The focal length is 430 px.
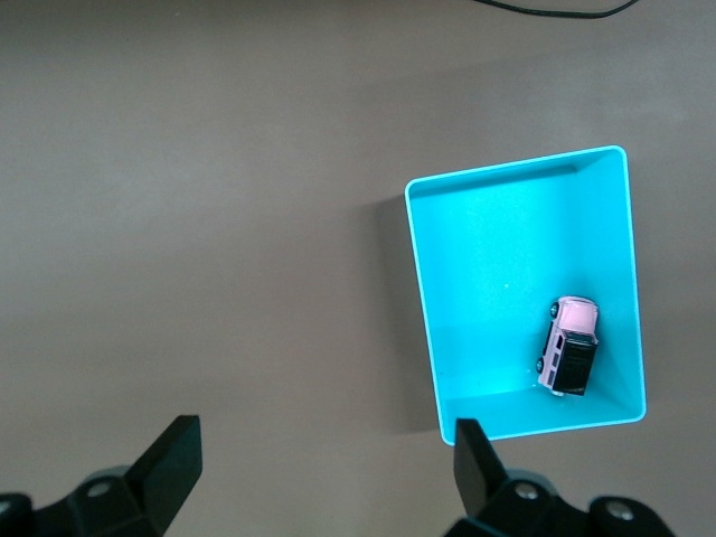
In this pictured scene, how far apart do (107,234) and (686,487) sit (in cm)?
80.3

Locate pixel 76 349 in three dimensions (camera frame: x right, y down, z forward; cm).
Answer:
(-37.1, 10.3, 55.9)

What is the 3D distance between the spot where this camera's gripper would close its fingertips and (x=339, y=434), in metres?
0.432

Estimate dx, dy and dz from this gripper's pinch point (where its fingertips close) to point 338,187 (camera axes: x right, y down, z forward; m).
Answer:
(-0.017, -0.159, 0.354)

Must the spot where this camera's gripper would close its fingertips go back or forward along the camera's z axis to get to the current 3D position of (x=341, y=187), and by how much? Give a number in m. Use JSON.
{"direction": "forward", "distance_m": 0.354}

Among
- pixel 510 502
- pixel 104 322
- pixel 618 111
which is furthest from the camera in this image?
pixel 104 322

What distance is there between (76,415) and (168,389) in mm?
133

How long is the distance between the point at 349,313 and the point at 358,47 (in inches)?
12.32

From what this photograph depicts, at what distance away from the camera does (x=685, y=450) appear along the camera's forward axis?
0.548 m

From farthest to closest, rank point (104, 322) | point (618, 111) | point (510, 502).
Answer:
1. point (104, 322)
2. point (618, 111)
3. point (510, 502)

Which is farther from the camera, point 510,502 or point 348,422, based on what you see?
point 348,422

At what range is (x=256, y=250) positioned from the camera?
0.532m

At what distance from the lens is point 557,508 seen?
0.101 m

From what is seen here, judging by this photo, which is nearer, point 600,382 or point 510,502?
point 510,502

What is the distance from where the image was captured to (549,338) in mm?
523

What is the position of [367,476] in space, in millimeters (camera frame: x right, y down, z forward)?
(8, 274, 574)

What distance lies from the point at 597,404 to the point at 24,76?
0.770 m

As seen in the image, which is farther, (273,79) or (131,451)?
(131,451)

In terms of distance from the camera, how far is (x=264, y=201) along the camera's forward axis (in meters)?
0.522

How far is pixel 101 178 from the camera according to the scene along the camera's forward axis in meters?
0.523

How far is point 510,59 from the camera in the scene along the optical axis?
494 millimetres

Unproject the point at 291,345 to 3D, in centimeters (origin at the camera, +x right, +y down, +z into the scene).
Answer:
(-8.9, 9.5, 55.0)

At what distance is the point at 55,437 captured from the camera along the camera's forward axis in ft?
1.898

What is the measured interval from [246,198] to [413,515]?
1.542 ft

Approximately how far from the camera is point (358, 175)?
0.515 meters

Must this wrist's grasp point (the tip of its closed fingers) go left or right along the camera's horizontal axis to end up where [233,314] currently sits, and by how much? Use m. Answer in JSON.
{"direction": "left", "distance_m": 0.151}

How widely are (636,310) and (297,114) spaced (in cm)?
42.6
